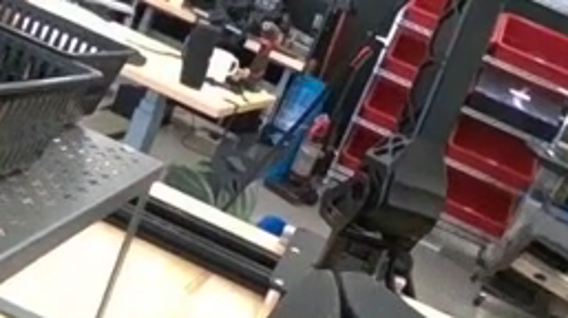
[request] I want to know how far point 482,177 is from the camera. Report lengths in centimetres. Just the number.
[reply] 371.9
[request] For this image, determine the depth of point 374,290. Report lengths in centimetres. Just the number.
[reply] 9.5
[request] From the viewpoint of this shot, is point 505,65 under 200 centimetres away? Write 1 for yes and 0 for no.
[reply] 0
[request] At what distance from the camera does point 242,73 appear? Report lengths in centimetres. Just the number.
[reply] 236.4
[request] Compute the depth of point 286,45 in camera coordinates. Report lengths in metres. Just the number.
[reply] 3.716
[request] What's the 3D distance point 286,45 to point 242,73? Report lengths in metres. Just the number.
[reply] 1.394
